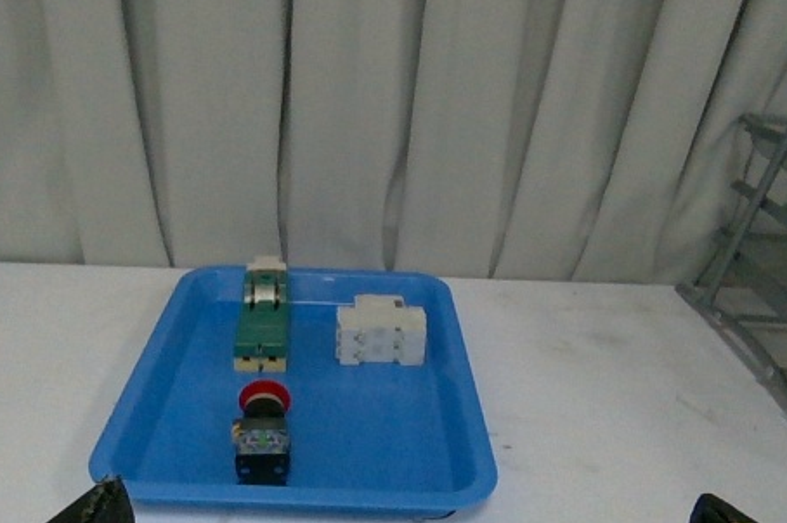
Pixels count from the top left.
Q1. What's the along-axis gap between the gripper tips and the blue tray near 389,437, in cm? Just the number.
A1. 34.5

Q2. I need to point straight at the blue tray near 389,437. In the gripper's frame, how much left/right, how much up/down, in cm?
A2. right by 3.2, then down by 25.8

